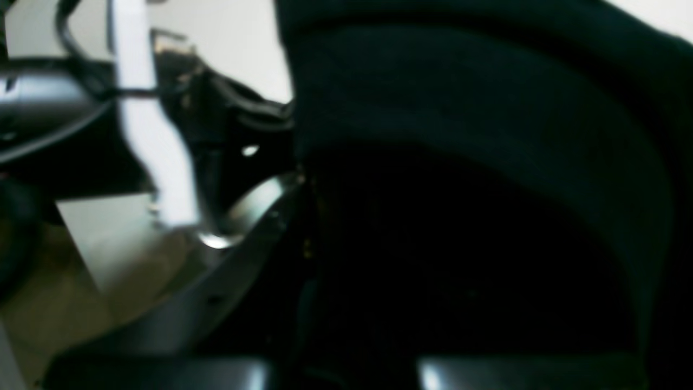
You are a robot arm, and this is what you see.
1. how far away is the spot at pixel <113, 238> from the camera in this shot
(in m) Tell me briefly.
From the viewpoint of this photo, the spot at pixel <113, 238> is 0.193 m away.
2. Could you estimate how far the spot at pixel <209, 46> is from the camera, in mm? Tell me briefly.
The spot at pixel <209, 46> appears at a camera distance of 225 mm.
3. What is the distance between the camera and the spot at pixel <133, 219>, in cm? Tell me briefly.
The distance between the lens and the spot at pixel <133, 219> is 19.5 cm.
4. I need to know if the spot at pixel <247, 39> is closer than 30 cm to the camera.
Yep.
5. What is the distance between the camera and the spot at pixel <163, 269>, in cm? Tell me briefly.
Looking through the camera, the spot at pixel <163, 269> is about 18.4 cm away.
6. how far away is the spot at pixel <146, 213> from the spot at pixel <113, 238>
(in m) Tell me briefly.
distance from the spot at pixel <113, 238> to the spot at pixel <146, 213> is roughly 0.026 m
